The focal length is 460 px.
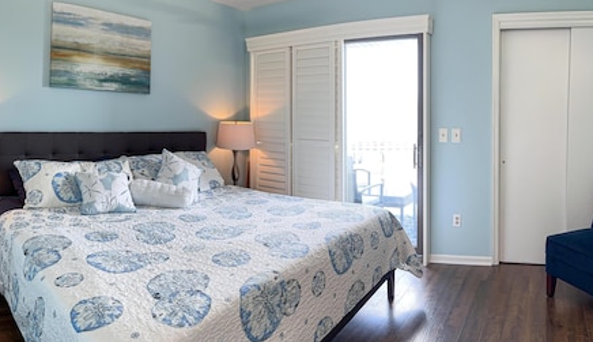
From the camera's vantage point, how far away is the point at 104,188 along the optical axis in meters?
2.86

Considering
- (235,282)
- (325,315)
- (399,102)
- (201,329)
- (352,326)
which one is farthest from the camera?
(399,102)

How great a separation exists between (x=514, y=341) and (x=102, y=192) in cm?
259

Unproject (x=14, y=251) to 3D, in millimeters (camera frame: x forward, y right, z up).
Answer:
(2217, -1422, -405)

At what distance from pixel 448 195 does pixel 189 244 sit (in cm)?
266

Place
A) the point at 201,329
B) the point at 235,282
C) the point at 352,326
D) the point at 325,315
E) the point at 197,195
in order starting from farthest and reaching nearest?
the point at 197,195
the point at 352,326
the point at 325,315
the point at 235,282
the point at 201,329

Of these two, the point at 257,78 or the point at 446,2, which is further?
the point at 257,78

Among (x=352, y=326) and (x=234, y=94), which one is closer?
(x=352, y=326)

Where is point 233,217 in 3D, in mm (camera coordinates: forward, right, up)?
(2838, -398, -286)

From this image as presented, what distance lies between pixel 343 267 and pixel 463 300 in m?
1.34

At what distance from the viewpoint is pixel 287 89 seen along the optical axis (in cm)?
461

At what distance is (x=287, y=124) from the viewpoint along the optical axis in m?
4.65

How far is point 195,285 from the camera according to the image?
169 centimetres

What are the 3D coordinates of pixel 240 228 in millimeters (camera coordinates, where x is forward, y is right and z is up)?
(2546, -318, -316)

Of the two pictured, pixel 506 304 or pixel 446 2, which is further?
pixel 446 2

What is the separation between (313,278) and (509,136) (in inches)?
107

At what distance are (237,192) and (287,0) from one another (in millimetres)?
2148

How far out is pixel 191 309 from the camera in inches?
59.5

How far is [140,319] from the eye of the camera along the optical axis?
142cm

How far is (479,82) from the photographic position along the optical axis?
3953 mm

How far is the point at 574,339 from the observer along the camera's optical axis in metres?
2.77

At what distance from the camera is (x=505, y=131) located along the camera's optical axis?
4.04 meters

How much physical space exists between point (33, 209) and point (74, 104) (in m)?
1.06
